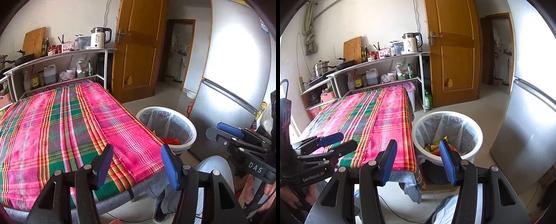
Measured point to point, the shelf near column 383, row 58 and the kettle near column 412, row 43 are 32.6 centimetres apart.
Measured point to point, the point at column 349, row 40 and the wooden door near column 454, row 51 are 145.4 centimetres apart.
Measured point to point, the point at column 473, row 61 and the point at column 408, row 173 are 153.5 centimetres apart.
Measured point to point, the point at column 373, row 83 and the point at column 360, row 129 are 116.5 centimetres apart.
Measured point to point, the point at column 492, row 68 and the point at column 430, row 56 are 217.5 centimetres apart.
